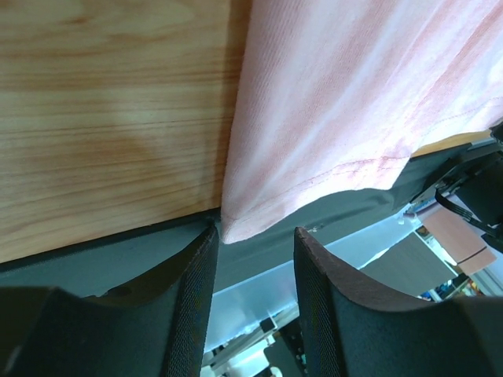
The lateral move that lines the hand up with the pink cloth seen at 351,84 is 3.2 cm to the right.
